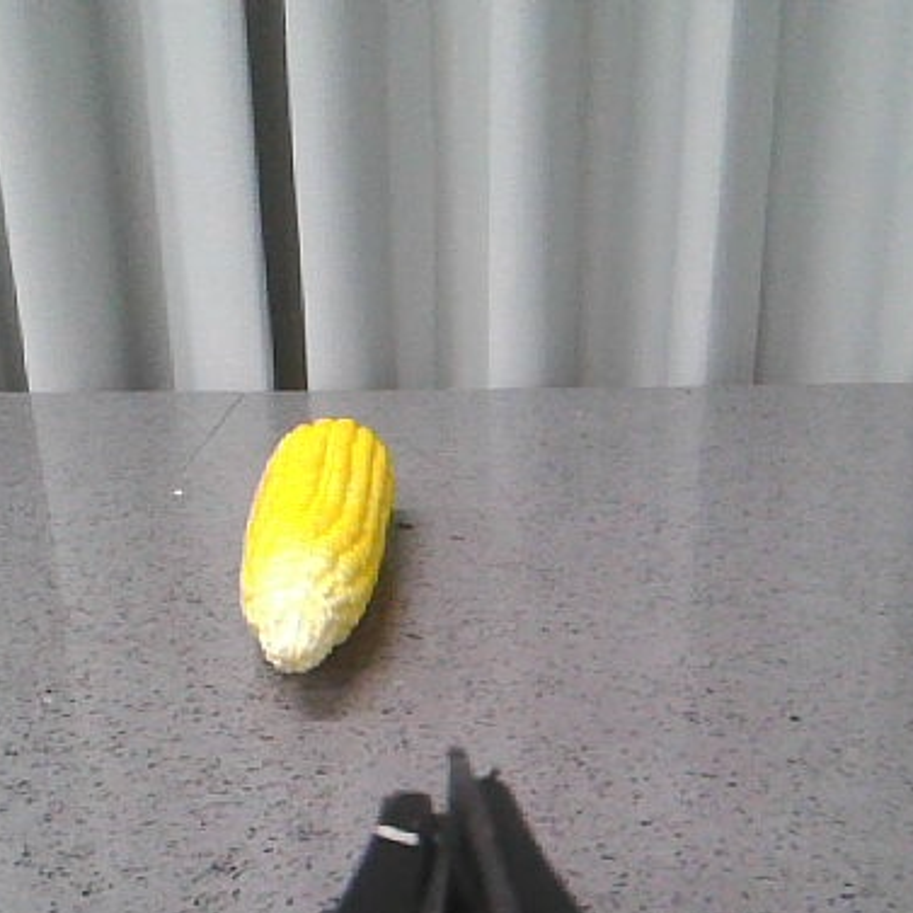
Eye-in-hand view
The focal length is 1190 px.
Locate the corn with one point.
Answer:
(318, 538)
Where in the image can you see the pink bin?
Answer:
This image doesn't seem to have a pink bin in it.
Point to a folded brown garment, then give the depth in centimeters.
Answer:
I can't see the folded brown garment here.
